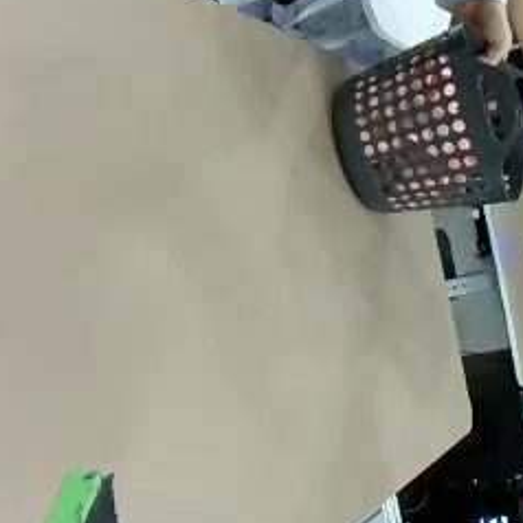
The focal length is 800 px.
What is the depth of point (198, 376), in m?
0.671
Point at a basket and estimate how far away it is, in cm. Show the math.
Location: (434, 124)
Opposite edges: (405, 53), (473, 206)
Size in the image = sqrt((473 - 405)^2 + (206 - 53)^2) = 167 px
Actual size: about 21.2 cm
Distance from the camera = focal length * actual size / size in the image = 800 * 21.2 / 167 = 101.6 cm
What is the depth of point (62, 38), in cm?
59.3
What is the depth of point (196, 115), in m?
0.746
